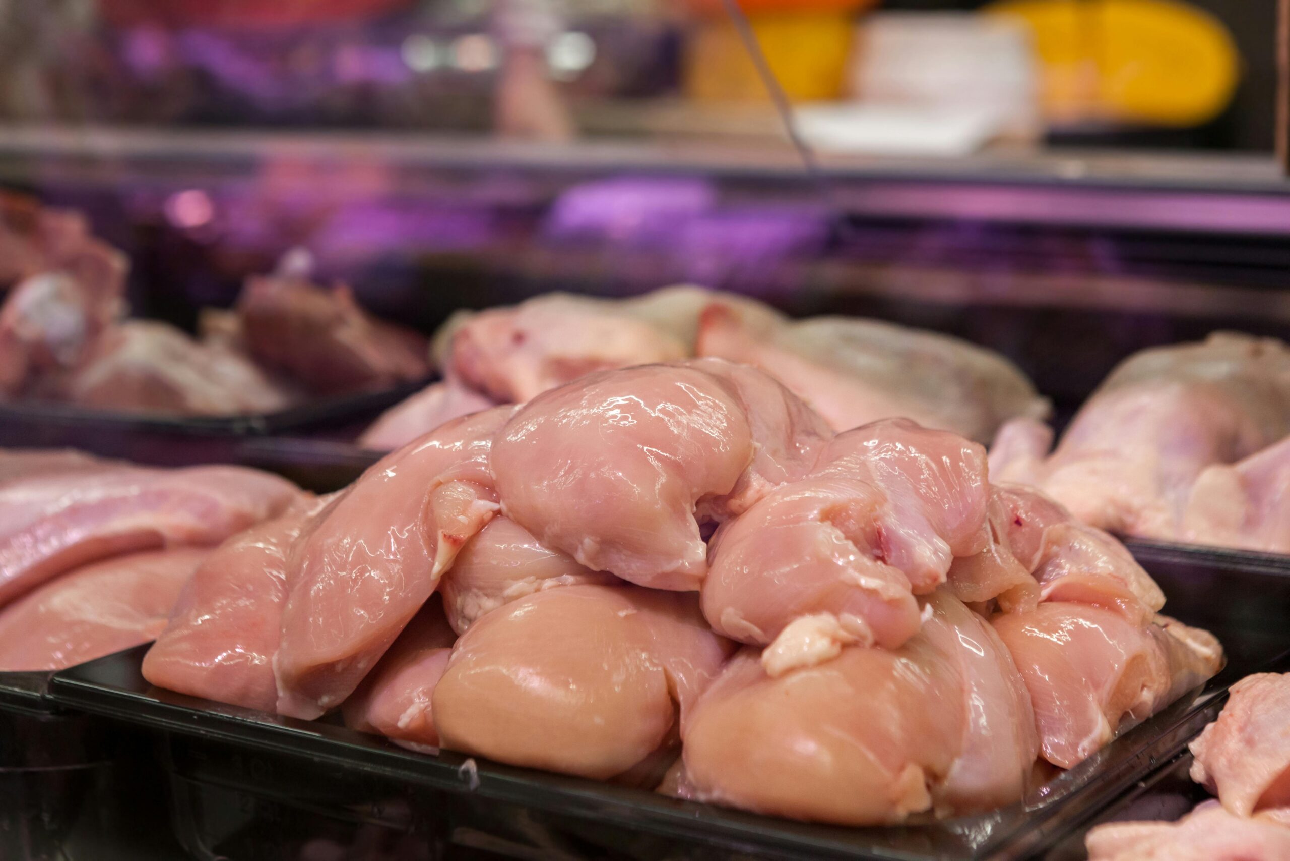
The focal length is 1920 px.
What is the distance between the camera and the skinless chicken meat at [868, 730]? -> Approx. 67.9 cm
